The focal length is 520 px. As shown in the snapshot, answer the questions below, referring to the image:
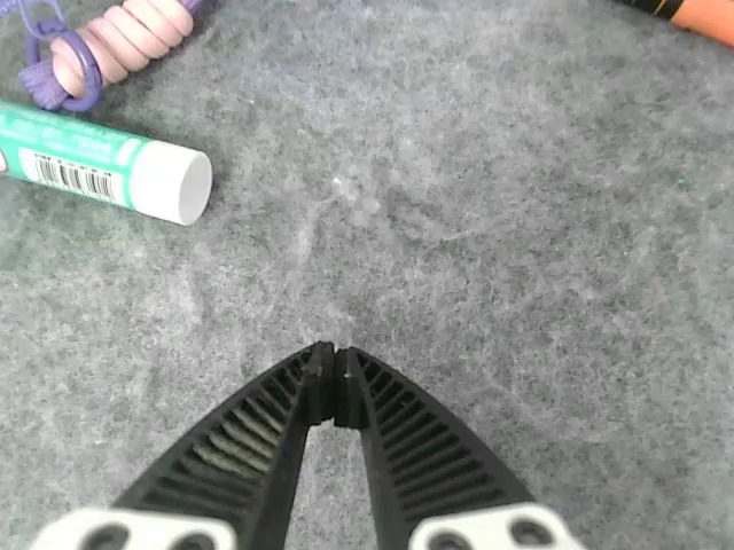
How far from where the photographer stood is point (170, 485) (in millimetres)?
83

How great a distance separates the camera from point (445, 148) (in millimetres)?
144

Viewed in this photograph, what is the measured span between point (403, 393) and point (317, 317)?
0.127 feet

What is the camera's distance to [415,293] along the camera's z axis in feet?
0.455

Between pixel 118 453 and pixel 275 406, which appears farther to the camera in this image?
pixel 118 453

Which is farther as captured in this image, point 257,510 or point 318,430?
point 318,430

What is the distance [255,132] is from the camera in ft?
0.480

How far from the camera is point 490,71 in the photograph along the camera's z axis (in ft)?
0.482

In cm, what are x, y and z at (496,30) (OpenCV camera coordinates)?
(3.4, -7.0, 14.8)

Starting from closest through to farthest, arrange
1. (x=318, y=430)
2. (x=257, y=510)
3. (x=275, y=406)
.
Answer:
(x=257, y=510), (x=275, y=406), (x=318, y=430)

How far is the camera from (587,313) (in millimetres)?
137

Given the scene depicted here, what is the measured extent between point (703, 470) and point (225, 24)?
0.177 metres

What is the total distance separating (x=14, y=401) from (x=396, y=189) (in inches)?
4.64

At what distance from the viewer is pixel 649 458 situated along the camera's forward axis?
0.429ft

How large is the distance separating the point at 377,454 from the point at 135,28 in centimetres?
13.2

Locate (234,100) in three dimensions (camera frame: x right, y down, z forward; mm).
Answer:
(-41, -50, 148)

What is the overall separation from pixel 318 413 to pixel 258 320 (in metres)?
0.036

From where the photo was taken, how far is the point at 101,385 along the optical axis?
13.8 cm

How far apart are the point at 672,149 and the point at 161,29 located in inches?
5.72

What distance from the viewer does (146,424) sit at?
5.38 inches

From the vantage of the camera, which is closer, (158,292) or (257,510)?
(257,510)

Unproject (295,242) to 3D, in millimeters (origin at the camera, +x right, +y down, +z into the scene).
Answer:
(-23, -9, 141)

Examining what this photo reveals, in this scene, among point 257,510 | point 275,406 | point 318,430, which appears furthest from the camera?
point 318,430
